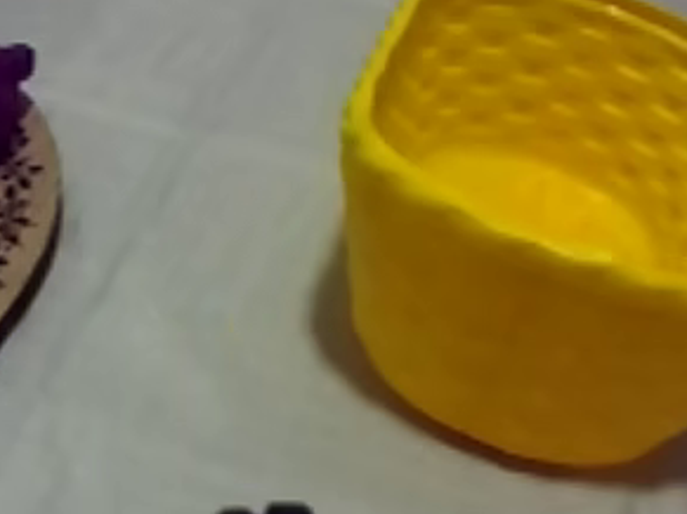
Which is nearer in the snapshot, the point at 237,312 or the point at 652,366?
the point at 652,366

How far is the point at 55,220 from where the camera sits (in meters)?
0.382

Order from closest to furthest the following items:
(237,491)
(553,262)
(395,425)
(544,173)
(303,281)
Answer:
(553,262), (237,491), (395,425), (303,281), (544,173)

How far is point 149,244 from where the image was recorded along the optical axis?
0.385 m

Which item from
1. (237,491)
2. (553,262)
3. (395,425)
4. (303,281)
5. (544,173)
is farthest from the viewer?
(544,173)

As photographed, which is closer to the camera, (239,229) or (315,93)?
(239,229)

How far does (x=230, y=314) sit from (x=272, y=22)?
257 mm

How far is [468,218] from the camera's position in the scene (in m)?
0.265

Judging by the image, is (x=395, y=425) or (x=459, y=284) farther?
(x=395, y=425)

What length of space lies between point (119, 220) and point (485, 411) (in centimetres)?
17.9

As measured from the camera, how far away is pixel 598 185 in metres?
0.468

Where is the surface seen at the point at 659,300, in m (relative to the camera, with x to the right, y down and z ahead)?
(0.094, 0.012, 0.260)

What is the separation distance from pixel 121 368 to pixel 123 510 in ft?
0.205

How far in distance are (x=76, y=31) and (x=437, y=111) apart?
8.57 inches

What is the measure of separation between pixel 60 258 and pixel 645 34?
295 millimetres

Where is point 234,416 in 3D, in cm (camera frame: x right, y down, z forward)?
(-3.9, 5.7, 32.7)

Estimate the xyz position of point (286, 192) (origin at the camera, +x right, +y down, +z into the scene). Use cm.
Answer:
(-2.6, -3.0, 42.9)

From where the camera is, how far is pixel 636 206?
458 millimetres

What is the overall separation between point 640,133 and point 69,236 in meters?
0.283

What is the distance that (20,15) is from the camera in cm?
51.5

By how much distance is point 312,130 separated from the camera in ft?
1.545

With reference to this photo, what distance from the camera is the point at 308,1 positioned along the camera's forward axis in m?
0.589

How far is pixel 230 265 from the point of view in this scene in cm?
38.5
